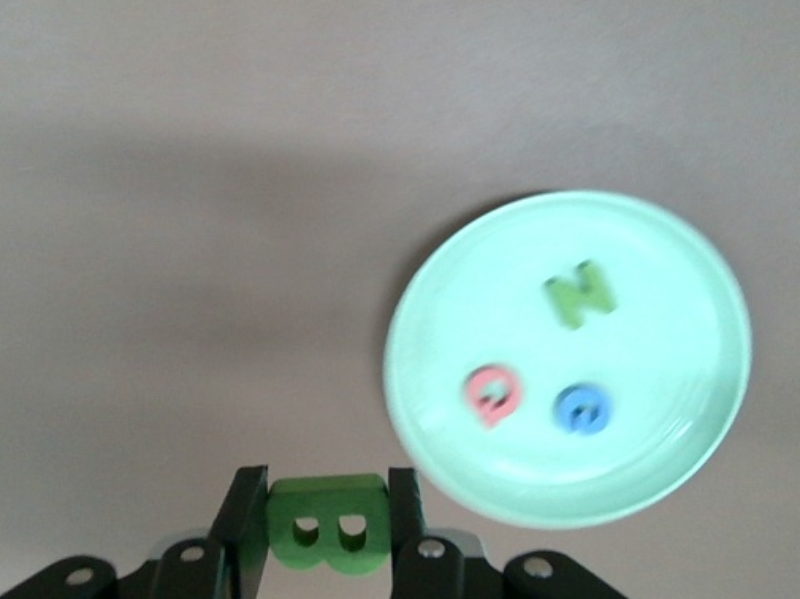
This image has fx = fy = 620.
Does the mint green plate have a width larger than 0.1m? Reply YES or NO. -> YES
Tell me how far into the scene the mint green plate sits, measured from the camera. I need it in m. -> roughly 0.349m
